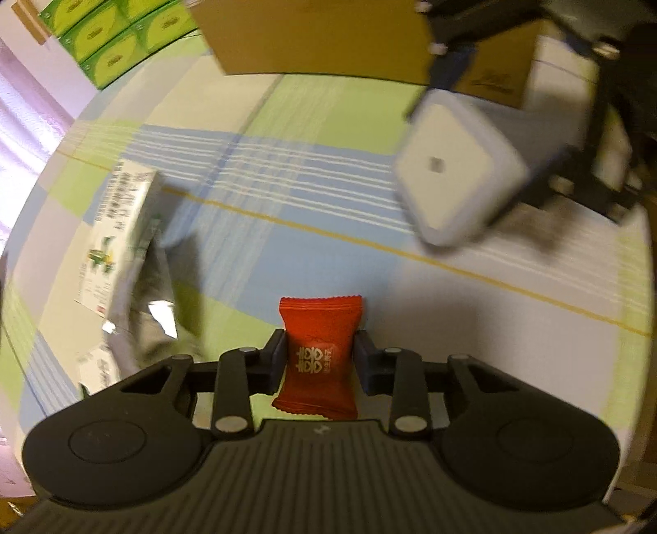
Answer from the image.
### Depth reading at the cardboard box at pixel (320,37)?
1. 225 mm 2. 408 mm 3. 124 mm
1

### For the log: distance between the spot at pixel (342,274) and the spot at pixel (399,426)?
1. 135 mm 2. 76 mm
1

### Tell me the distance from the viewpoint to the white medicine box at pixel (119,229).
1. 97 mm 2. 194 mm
2

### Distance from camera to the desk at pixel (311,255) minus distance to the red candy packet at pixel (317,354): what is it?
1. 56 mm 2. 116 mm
1

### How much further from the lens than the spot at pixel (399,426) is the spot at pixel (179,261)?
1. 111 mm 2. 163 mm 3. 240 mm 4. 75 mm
2

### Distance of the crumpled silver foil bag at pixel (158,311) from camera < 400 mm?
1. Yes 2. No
1

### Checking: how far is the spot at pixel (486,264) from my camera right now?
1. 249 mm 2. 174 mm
2

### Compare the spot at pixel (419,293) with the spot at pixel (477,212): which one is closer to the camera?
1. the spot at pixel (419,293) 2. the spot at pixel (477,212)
2

